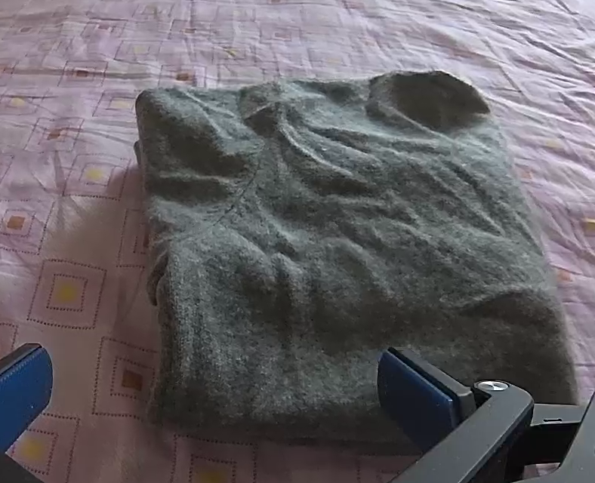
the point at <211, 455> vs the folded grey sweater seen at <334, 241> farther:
the folded grey sweater seen at <334, 241>
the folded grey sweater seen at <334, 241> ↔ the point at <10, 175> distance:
8 inches
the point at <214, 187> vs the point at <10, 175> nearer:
the point at <214, 187>
